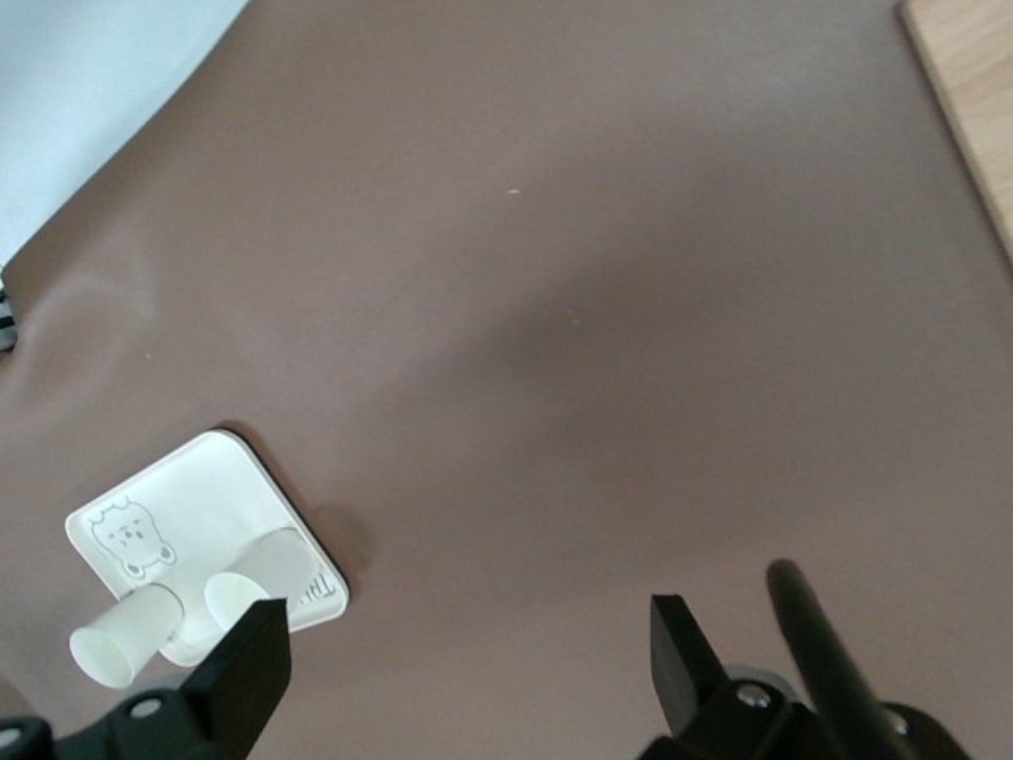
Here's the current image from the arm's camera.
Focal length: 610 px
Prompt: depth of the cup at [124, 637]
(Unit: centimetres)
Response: 62.4cm, roughly.

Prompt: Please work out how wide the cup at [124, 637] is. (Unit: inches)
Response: I'd put it at 2.5in.

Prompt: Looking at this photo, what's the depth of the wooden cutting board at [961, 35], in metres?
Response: 0.305m from the camera.

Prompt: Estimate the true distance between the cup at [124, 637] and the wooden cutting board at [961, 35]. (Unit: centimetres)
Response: I'd say 82.5cm.

